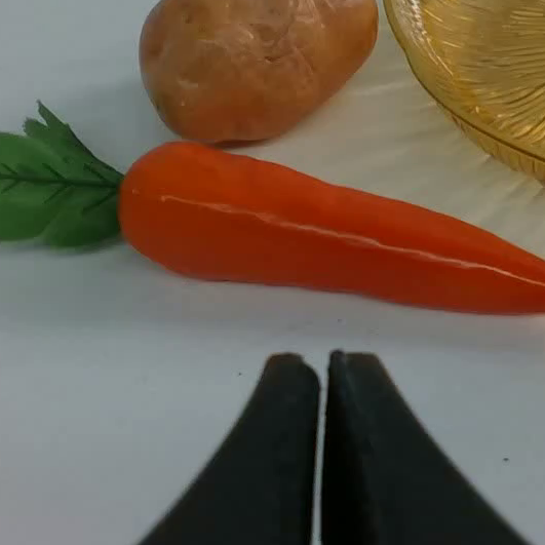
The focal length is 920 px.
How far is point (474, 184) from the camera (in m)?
0.319
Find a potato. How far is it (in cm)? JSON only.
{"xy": [262, 27], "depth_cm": 31.3}
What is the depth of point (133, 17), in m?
0.411
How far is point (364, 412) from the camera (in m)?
0.097
